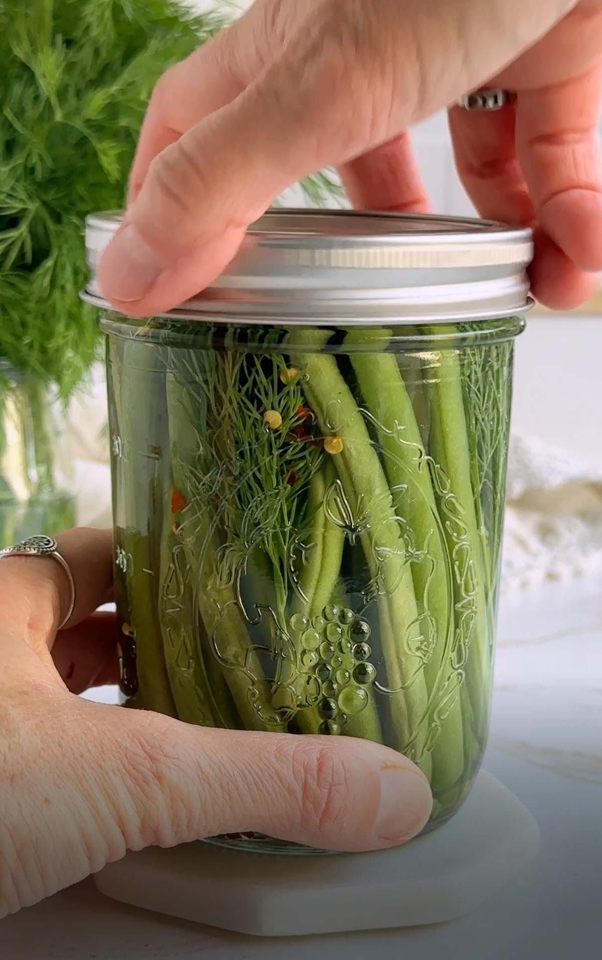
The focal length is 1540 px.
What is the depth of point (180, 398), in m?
0.315
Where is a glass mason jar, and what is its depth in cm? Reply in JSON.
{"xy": [320, 484], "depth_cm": 30.8}
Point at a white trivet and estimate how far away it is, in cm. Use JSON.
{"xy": [337, 879], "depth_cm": 32.2}
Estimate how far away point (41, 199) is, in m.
0.418
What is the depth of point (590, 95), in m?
0.375
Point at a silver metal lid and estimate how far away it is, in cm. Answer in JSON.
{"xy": [355, 271], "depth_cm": 29.7}
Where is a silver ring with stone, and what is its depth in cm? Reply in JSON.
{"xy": [487, 100], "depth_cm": 39.0}
